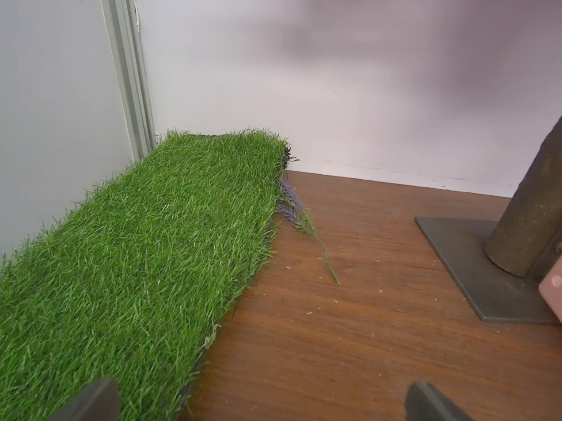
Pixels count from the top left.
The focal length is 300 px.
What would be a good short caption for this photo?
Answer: Artificial grass mat on a brown tabletop
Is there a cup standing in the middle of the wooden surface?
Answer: No, there isn't.
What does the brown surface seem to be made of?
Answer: It seems to be made of wood or a wood-look laminate.
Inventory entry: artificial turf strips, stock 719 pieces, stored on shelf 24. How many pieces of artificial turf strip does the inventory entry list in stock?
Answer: The entry lists 719 pieces in stock.
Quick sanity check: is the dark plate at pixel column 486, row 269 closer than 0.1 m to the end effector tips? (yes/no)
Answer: No
